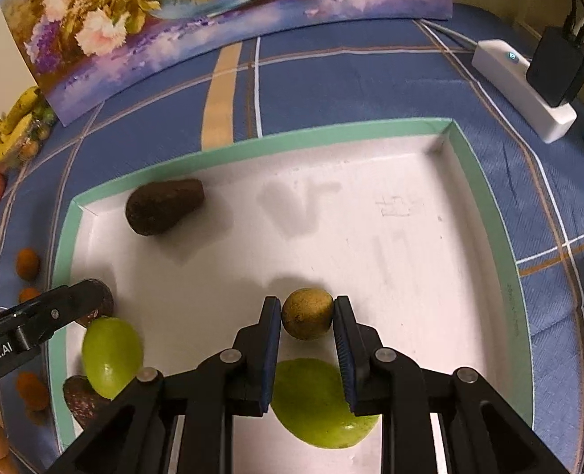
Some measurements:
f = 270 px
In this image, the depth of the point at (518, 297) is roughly 92 mm.
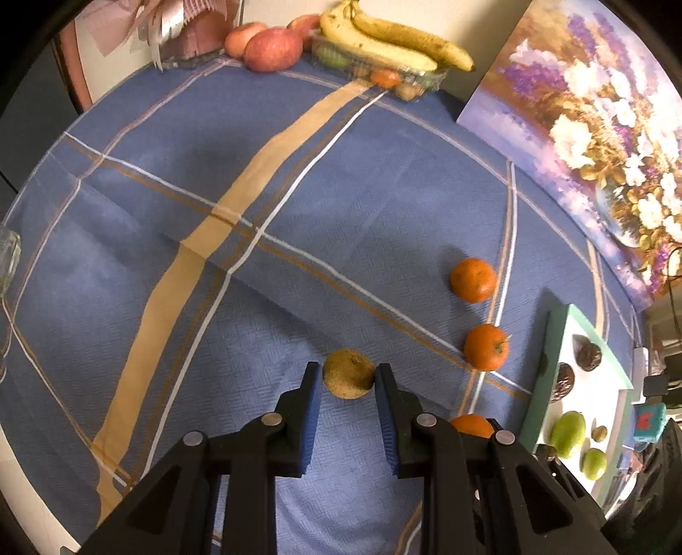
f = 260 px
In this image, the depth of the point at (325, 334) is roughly 167 mm.
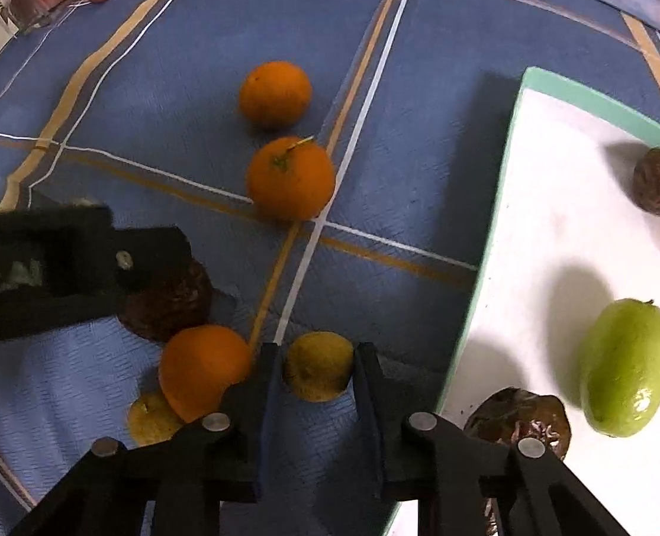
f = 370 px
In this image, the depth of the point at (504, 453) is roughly 69 mm.
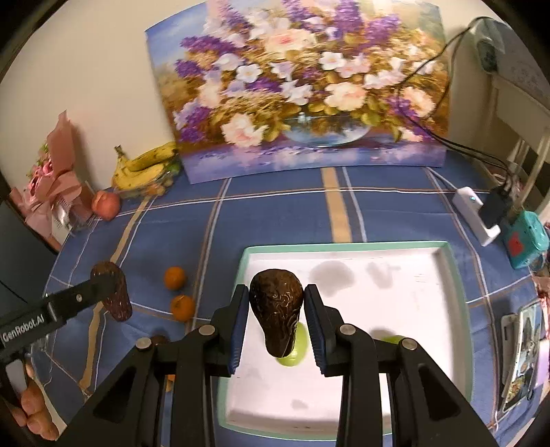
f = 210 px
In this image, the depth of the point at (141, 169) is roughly 424 mm.
